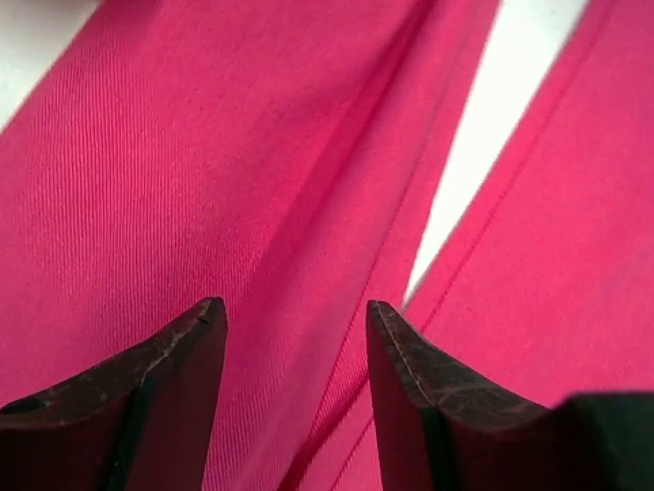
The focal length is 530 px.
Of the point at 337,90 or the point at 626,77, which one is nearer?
the point at 337,90

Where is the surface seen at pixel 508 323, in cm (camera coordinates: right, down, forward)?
(8.7, 3.8, 25.7)

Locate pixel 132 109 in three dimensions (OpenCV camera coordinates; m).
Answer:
(-0.078, -0.054, 0.210)

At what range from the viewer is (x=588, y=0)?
281 millimetres

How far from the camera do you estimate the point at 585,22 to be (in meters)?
0.279

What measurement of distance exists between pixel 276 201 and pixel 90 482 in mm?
168

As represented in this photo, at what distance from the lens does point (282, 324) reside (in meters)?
0.223

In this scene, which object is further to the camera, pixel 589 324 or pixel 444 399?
pixel 589 324

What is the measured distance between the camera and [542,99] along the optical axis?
270 millimetres

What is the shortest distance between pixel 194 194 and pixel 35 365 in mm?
89

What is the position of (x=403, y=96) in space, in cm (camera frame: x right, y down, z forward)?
(3.4, -6.6, 24.0)

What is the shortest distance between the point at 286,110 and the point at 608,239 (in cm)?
17.8

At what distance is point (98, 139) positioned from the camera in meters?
0.206

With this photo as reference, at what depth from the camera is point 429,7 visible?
0.244 meters

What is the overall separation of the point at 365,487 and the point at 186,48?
0.202 m

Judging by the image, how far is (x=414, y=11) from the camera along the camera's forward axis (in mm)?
243

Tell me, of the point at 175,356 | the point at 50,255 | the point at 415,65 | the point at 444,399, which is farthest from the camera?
the point at 415,65

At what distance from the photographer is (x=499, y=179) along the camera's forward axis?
10.27 inches

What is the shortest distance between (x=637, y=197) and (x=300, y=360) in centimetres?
19.9

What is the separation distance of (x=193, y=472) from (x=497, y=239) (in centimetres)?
18.8

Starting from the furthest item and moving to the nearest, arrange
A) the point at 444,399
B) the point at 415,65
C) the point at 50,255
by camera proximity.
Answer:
the point at 415,65 → the point at 50,255 → the point at 444,399

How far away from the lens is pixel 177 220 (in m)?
0.213

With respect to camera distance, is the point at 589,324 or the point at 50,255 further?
the point at 589,324
